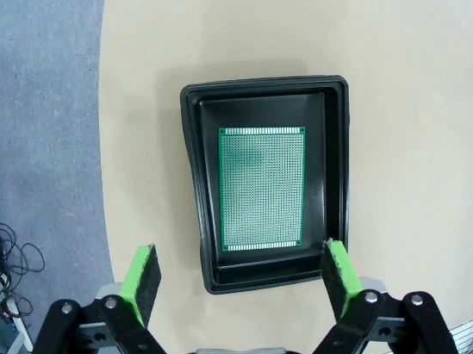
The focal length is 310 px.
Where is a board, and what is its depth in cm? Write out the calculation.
Location: (262, 188)
Endpoints: (219, 189), (303, 188)
Span in pixels = √((303 - 219)² + (189 - 188)²) = 84 px
Actual span ≈ 7.9 cm
Distance = focal length × actual span / span in pixels = 310 × 7.9 / 84 = 29.2 cm
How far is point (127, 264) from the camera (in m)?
0.286
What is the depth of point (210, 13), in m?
0.254
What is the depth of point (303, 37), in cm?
26.7
